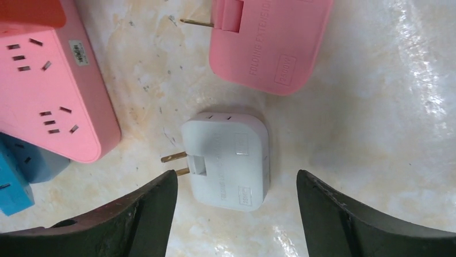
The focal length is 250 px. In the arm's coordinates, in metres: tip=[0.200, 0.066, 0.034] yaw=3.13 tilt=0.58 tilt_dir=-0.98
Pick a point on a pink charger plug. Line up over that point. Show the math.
Pink charger plug: pixel (268, 31)
Spot straight below the gripper: (241, 168)
Offset right in the image ≈ 0.015 m
Offset up in the image ≈ 0.079 m
Image right, in the arm's axes = (cos(yaw), sin(yaw)) = (cos(3.13), sin(3.13)) = (-1.000, 0.012)
Image up, in the arm's axes = (-sin(yaw), cos(yaw)) = (-0.012, -1.000)
Move = offset right · image right + offset up · image up = 0.015 · (-1.000, 0.012) + 0.079 · (-0.012, -1.000) = (-0.016, -0.079) m
Goal = tip + move = (0.200, 0.066) + (-0.016, -0.079) = (0.184, -0.013) m
Length of the move = √((-0.016)² + (-0.079)²) = 0.081 m
Lined up to begin with (within 0.02 m)? 0.081 ≥ 0.02, so no
